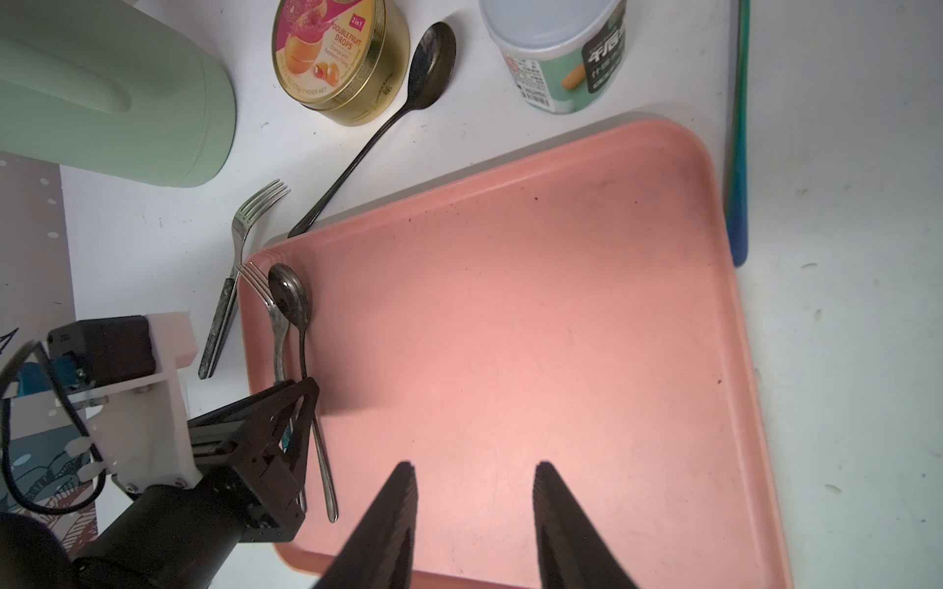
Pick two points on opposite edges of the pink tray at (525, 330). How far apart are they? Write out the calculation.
True size ~ 30.8 cm
Edge pixels: (322, 426), (747, 348)
Size in the image = sqrt((747 - 322)**2 + (426 - 348)**2) = 432 px
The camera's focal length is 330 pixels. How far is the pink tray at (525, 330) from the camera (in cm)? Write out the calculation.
Depth = focal length * true size / size in the image = 330 * 30.8 / 432 = 23.5 cm
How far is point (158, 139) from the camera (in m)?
0.278
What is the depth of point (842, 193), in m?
0.161
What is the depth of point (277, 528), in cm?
18.5
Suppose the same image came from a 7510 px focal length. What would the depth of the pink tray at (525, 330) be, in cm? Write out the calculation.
Depth = focal length * true size / size in the image = 7510 * 30.8 / 432 = 535.4 cm
